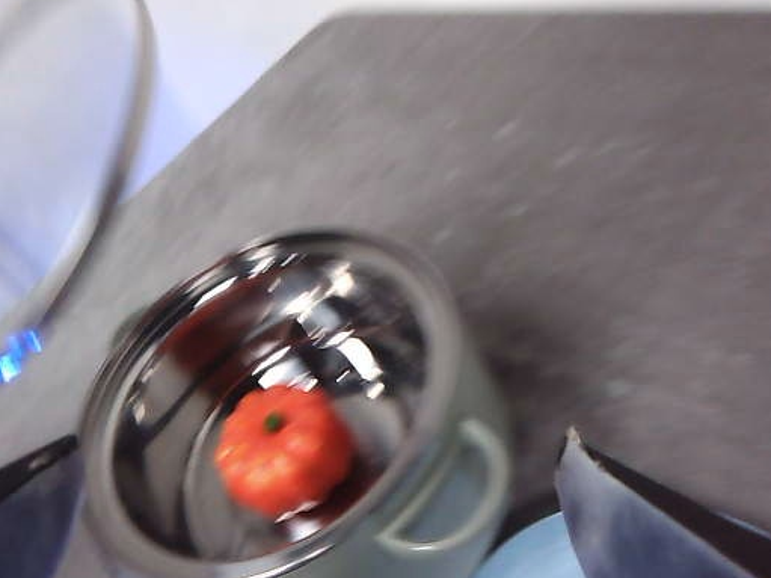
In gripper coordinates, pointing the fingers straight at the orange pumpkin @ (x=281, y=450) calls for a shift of 0.9 in to the left and 5.2 in down.
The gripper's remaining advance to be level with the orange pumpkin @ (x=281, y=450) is 8.4 in.
